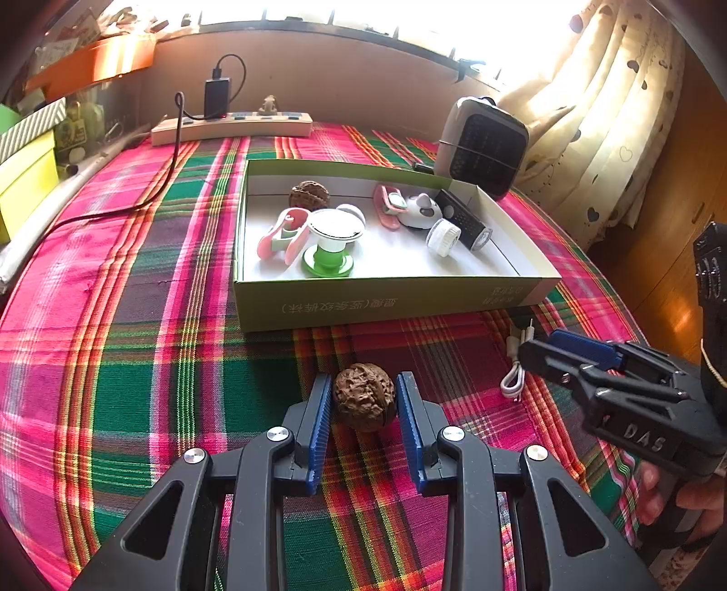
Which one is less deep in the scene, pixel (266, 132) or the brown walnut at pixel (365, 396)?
brown walnut at pixel (365, 396)
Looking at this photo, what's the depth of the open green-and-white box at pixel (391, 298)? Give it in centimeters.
14.3
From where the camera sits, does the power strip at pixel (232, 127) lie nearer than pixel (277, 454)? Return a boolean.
False
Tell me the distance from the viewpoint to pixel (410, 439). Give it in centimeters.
8.3
